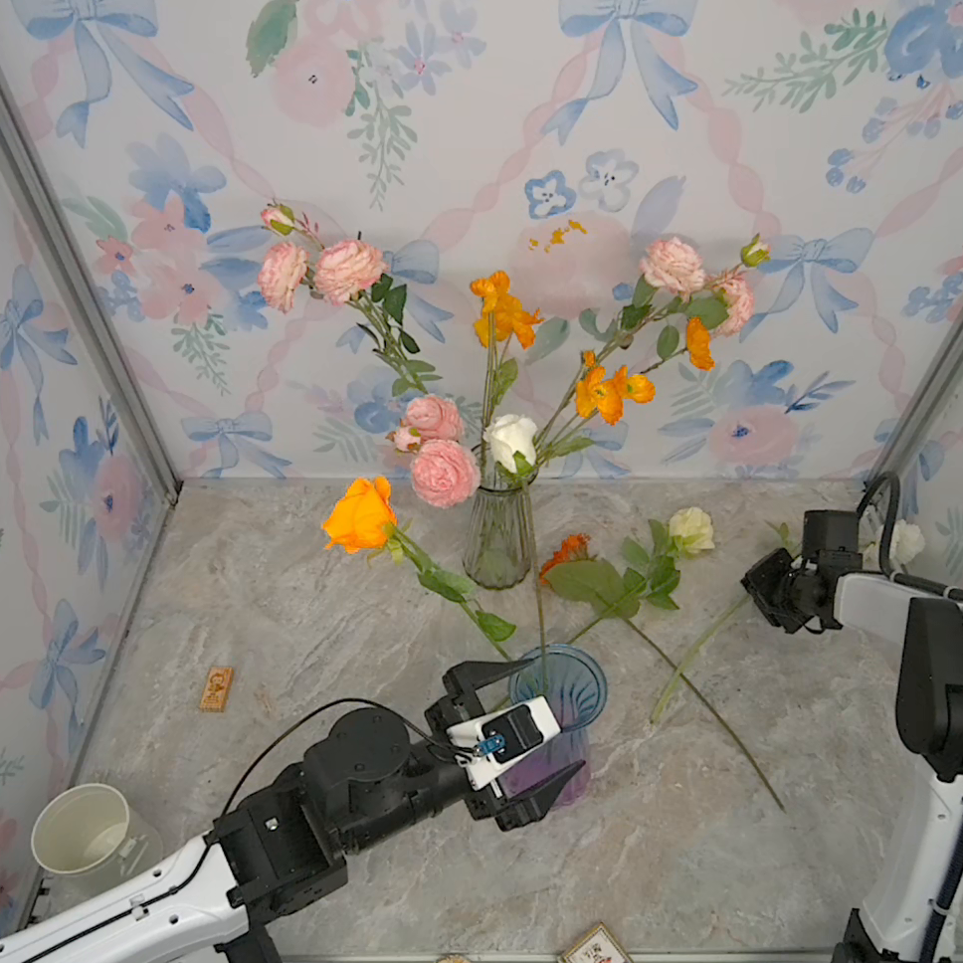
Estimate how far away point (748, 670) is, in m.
1.016
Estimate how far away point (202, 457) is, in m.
1.236
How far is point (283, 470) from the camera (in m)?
1.257
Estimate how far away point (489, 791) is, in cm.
57.9
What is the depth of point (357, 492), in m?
0.632
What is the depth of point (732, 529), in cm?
117.8
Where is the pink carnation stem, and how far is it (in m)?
(443, 474), 0.776 m
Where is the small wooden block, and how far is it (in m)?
(219, 689), 0.979 m
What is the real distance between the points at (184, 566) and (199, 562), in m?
0.022
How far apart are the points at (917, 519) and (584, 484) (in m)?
0.530
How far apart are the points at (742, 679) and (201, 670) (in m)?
0.736
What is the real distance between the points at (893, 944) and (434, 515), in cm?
81.0
